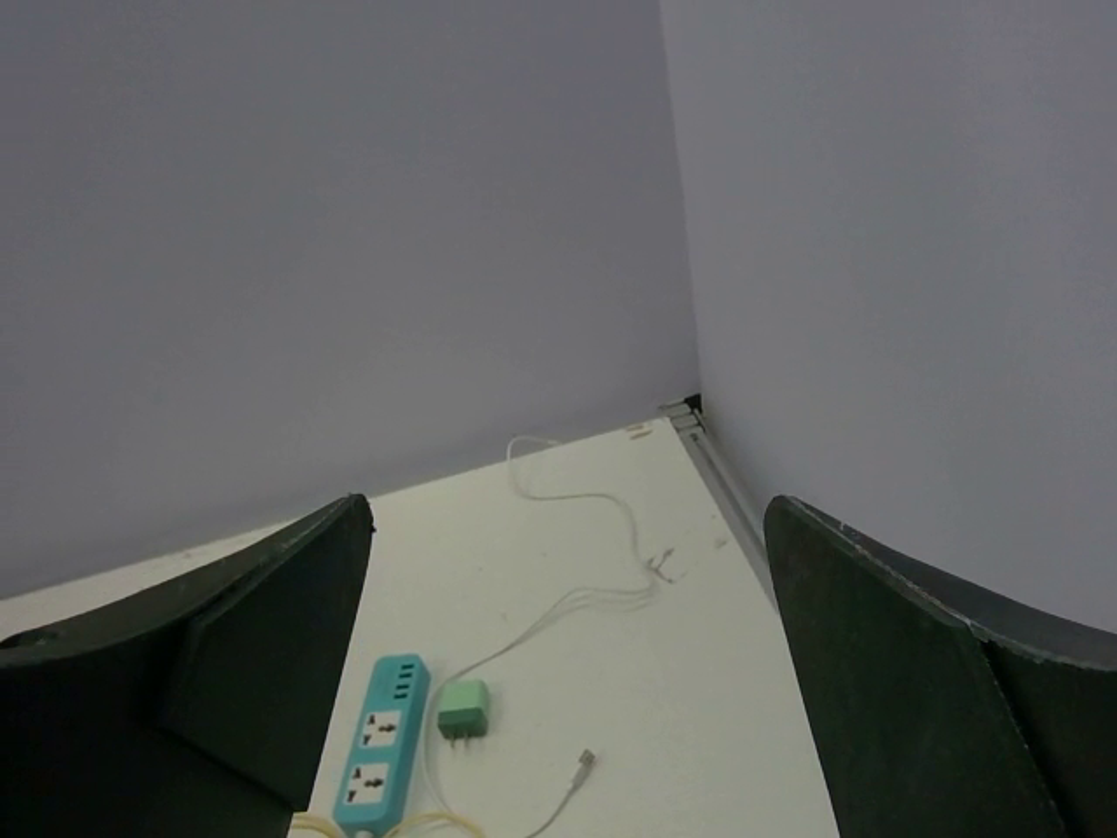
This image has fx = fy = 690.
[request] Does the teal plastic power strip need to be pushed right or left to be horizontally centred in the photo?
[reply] Right.
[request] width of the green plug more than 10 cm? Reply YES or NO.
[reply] NO.
